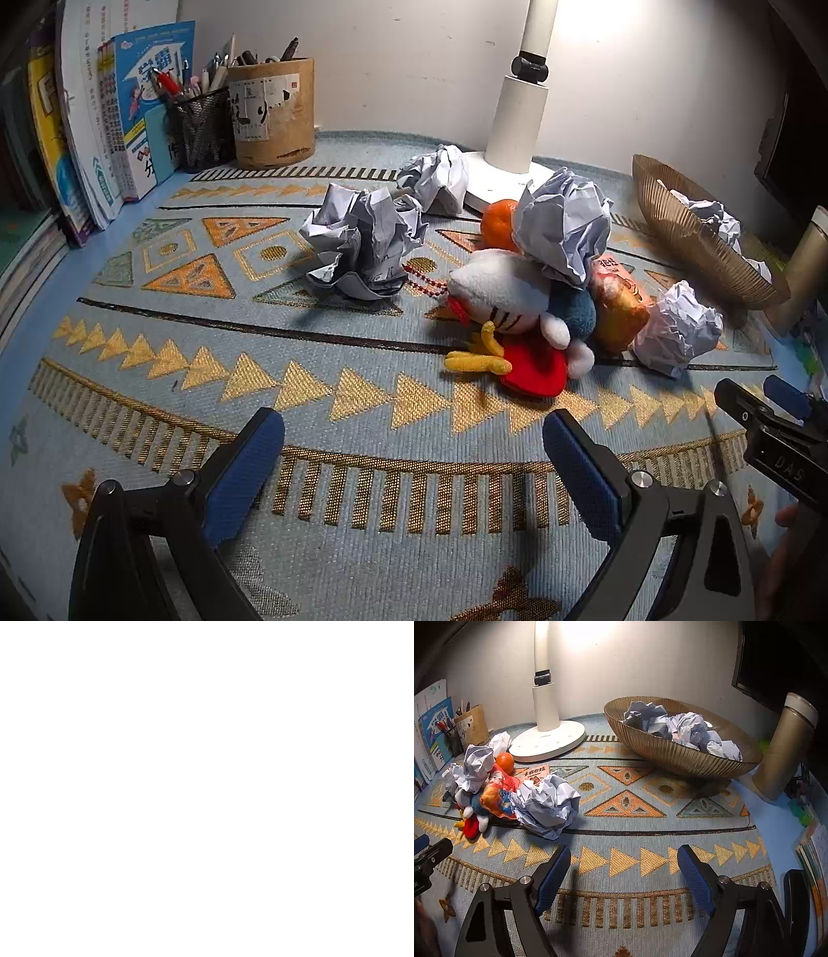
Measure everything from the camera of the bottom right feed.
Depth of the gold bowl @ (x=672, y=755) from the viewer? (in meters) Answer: Maybe 0.150 m.
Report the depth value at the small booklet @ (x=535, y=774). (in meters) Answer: 0.178 m, roughly.
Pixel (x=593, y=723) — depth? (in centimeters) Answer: Close to 33.3 cm.
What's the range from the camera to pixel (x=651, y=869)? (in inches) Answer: The camera is 5.2 in from pixel (x=651, y=869).
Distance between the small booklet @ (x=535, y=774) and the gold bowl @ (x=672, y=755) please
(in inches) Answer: Roughly 6.4 in in a straight line.
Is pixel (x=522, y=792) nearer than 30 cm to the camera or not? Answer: Yep.
